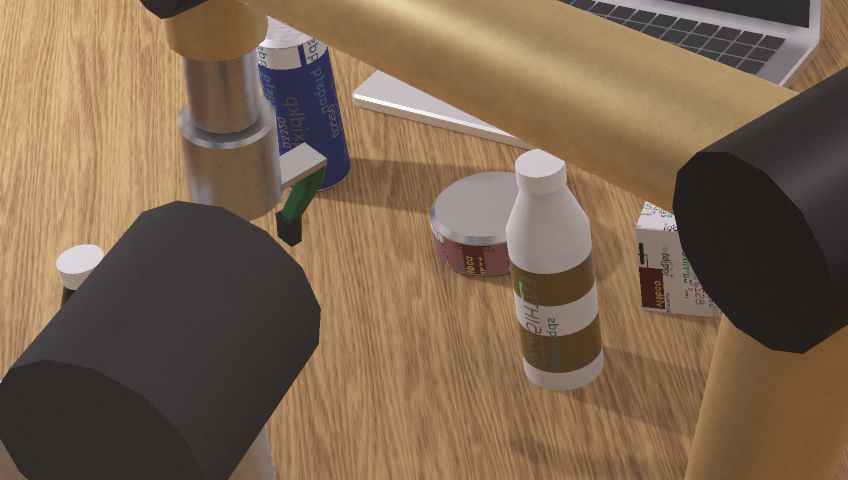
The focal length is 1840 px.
Q1. Say the depth of the bottle at column 553, row 277. (Unit: meters) Roughly is fine.
A1. 1.1 metres

Q2. Report the depth value at the spot at pixel column 469, row 188. (Unit: meters) Roughly is fine.
A2. 1.3 metres

Q3. How far is the can at column 303, row 97 from where the picture was taken? (Unit: meters) Roughly is fine.
A3. 1.3 metres

Q4. From where this photo was taken, how far away is the spot at pixel column 385, row 83? (Unit: meters) Roughly is fine.
A4. 1.5 metres

Q5. Depth estimate for the spot at pixel column 146, row 431, please. (Unit: meters) Roughly is fine.
A5. 0.6 metres

Q6. Could you check which is nearer to the camera, the spot at pixel column 302, row 52 or the spot at pixel column 103, row 288?
A6. the spot at pixel column 103, row 288

Q7. From the camera, how far is the spot at pixel column 382, row 355? (Unit: meters) Roughly is fine.
A7. 1.2 metres

Q8. What's the distance to the spot at pixel column 494, row 373 from the camera position? (Unit: meters) Roughly is fine.
A8. 1.2 metres

